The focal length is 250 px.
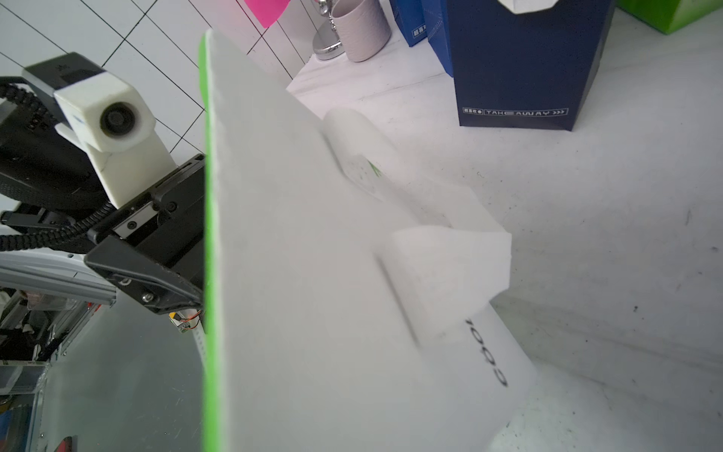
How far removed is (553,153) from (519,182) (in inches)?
1.80

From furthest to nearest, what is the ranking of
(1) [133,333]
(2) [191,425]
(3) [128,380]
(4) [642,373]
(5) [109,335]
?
(5) [109,335], (1) [133,333], (3) [128,380], (2) [191,425], (4) [642,373]

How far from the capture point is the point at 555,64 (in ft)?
0.738

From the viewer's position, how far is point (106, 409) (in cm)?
47.5

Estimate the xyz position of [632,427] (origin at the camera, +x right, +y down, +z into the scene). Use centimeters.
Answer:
(19.9, 13.3, 17.8)

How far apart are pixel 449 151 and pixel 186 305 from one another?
333 millimetres

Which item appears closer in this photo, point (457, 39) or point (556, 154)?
point (457, 39)

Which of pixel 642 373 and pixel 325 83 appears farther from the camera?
pixel 325 83

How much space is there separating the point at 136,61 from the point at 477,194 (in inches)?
26.30

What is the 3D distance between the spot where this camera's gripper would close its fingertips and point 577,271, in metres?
0.243

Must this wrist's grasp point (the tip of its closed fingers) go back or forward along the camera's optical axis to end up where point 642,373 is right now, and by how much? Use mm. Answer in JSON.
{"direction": "forward", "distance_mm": 91}

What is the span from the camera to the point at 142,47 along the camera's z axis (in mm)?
497

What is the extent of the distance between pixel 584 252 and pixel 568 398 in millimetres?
117

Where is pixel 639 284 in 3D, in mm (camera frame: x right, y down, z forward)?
(236, 44, 206)

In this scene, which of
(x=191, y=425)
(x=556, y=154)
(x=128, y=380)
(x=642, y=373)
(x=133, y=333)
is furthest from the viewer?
(x=133, y=333)

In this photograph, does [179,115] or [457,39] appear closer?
[457,39]

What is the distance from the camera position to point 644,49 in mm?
280

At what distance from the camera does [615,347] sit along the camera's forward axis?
0.197 m

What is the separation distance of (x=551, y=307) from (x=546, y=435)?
0.093 metres

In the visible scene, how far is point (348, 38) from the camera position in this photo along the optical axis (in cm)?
50.3

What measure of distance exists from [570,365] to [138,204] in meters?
0.354

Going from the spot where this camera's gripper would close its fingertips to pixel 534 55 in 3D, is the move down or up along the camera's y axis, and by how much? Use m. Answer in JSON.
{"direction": "up", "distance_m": 0.195}

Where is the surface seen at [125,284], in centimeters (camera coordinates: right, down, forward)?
(-14.2, 3.4, 15.8)

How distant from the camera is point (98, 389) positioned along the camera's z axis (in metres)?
0.512

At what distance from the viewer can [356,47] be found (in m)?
0.511

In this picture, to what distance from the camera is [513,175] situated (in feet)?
0.951

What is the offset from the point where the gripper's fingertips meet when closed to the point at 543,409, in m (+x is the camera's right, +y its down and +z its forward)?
(0.153, 0.087, 0.107)
